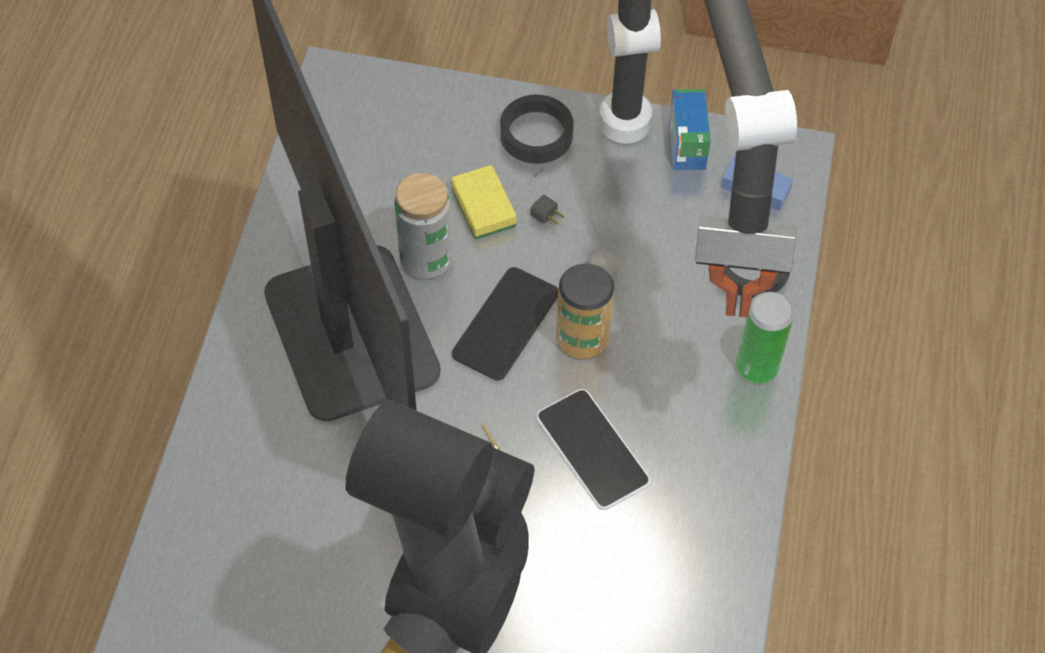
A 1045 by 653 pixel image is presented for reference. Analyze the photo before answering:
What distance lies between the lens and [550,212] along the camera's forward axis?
2166mm

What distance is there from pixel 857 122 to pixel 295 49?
118.0 cm

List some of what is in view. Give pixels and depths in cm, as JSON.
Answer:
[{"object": "plug", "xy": [545, 210], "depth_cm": 215.8}, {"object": "phone", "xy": [593, 450], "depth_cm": 199.6}]

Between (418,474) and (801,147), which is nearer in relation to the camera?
(418,474)

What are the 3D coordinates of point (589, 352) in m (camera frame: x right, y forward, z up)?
(0.081, 2.052, -0.031)

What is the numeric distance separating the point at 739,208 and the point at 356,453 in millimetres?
456

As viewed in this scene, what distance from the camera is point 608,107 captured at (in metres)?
2.231

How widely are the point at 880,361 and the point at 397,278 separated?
4.372 feet

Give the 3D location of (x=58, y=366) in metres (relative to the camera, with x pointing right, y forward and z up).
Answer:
(-0.866, 3.131, -0.074)

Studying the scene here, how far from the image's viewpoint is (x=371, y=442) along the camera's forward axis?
152.3 cm

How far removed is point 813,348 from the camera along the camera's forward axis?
3.165 m

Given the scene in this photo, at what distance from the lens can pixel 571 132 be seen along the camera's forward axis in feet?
7.291

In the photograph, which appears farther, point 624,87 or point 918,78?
point 918,78

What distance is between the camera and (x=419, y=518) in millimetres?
1528

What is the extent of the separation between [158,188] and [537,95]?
1.320 metres

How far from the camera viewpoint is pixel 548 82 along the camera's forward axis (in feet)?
11.461

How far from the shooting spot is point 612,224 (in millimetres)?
2175
